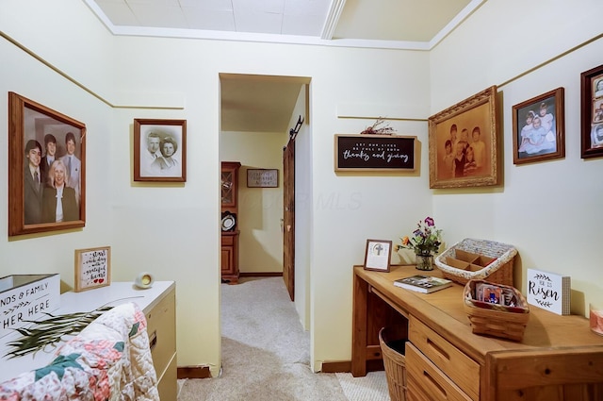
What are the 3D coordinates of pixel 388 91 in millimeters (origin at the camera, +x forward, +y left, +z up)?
(2086, -658, 826)

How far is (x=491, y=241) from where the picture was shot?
5.06 ft

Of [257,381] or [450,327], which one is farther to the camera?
[257,381]

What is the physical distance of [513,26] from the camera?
1.42 m

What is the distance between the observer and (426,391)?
3.79 feet

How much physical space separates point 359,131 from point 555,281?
1389 mm

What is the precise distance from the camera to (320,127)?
2.02 m

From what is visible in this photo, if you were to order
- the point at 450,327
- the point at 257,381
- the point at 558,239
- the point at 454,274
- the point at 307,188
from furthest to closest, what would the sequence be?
the point at 307,188, the point at 257,381, the point at 454,274, the point at 558,239, the point at 450,327

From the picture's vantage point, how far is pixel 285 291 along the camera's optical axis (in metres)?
3.96

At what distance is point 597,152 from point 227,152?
4489 millimetres

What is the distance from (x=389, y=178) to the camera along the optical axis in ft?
6.81

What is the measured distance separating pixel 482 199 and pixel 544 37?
0.82 m

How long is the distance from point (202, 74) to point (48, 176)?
3.70ft

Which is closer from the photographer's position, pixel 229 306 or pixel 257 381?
pixel 257 381

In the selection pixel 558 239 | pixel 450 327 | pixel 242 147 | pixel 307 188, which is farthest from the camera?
pixel 242 147

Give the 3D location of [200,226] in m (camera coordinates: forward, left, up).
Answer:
(1.95, 0.72, -0.19)

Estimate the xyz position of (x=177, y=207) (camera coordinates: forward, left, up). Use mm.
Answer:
(1938, 870, -46)

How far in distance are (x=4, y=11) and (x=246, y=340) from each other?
2.56 metres

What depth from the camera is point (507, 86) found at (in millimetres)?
1457

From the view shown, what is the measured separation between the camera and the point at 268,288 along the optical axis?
4098 mm

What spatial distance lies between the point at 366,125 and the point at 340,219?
2.38 ft

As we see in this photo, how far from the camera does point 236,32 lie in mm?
1960
